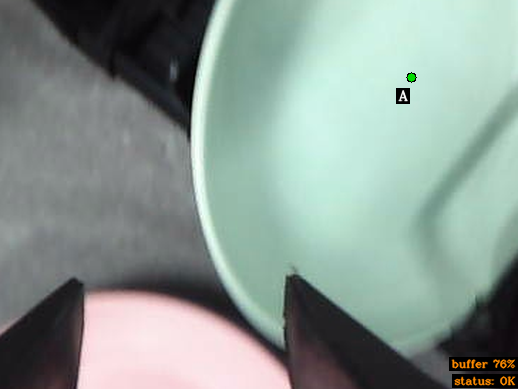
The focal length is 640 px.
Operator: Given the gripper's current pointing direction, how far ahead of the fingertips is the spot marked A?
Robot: Looks like 144 millimeters.
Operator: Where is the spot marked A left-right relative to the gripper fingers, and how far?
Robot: About 91 millimeters right, I think.
